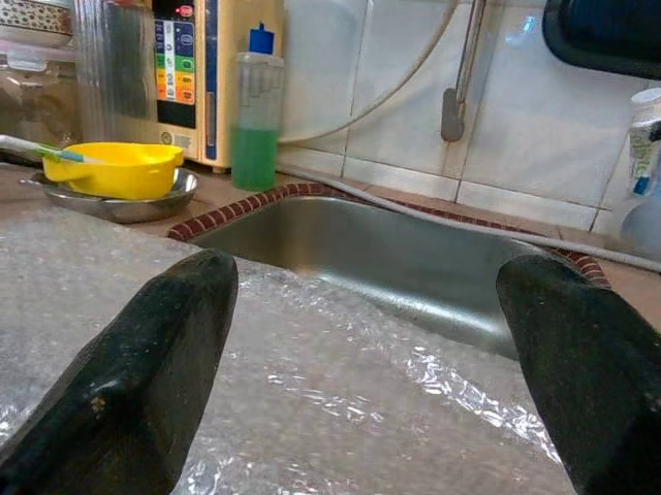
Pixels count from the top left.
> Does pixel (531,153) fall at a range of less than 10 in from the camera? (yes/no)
no
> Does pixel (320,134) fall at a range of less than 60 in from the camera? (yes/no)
yes
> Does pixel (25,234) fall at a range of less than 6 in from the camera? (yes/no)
no
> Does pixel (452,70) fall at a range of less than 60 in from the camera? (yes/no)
yes
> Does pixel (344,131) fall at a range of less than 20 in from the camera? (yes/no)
no
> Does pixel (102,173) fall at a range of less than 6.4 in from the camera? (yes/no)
no
